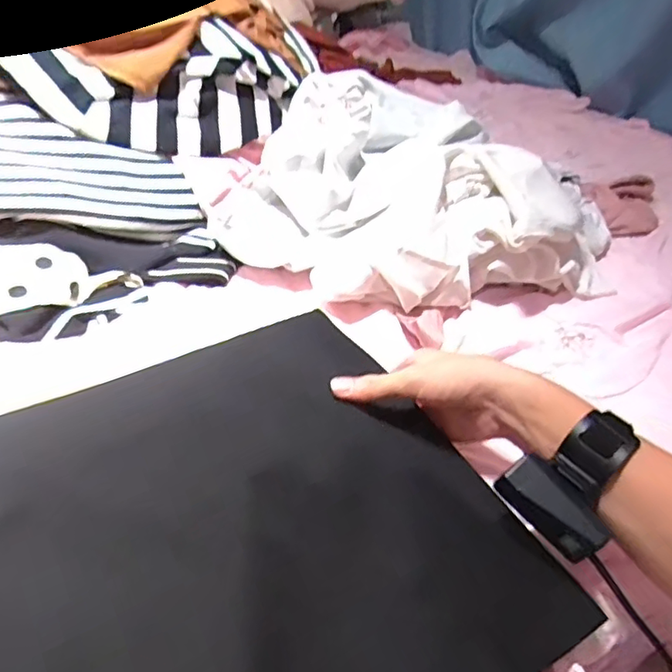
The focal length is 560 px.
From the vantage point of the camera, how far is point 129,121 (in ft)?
2.228

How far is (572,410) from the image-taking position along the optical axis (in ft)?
1.273

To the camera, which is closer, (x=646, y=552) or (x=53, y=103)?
(x=646, y=552)

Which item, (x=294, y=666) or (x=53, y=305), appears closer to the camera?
(x=294, y=666)

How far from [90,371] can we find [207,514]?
0.865 feet

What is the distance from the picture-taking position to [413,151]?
0.743 m

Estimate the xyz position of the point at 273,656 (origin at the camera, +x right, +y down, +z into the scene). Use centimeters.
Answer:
(-3.4, 17.5, 30.8)

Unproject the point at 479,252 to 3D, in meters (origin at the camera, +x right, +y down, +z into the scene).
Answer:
(0.161, -0.094, 0.635)

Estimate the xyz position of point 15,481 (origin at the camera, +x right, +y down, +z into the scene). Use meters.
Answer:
(-0.209, 0.095, 0.367)

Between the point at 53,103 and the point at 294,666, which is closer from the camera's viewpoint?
the point at 294,666

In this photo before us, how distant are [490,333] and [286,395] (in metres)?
0.258

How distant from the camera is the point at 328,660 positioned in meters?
0.313

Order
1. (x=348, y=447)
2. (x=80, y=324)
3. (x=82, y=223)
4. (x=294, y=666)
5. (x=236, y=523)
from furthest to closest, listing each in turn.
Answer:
(x=82, y=223), (x=80, y=324), (x=348, y=447), (x=236, y=523), (x=294, y=666)

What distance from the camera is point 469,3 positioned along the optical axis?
6.399 ft

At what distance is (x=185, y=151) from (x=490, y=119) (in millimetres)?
950

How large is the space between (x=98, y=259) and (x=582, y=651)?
59.8cm

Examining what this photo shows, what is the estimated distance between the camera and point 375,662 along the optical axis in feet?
1.033

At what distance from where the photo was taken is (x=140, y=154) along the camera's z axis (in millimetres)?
685

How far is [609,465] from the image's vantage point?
14.11 inches

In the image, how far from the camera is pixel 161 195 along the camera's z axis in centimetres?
69.4

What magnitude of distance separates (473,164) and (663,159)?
715mm

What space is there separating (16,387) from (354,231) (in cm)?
39.6

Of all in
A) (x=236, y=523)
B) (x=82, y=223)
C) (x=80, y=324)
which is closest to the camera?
(x=236, y=523)
